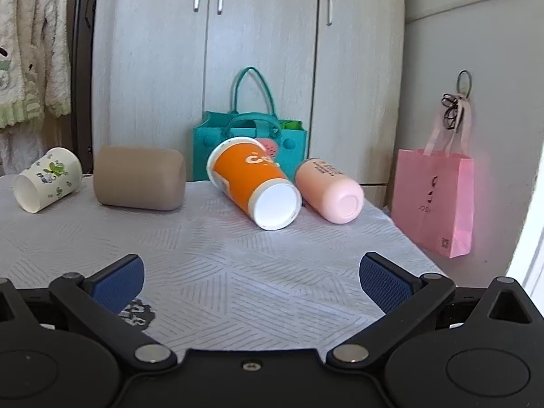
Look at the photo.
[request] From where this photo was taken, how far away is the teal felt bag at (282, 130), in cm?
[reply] 84.0 cm
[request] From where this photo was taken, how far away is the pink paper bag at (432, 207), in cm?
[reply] 82.2 cm
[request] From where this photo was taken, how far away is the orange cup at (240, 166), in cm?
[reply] 40.3 cm
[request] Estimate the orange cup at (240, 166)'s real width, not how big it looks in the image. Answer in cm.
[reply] 6.9 cm
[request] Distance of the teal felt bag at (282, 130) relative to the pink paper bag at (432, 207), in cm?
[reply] 46.6 cm
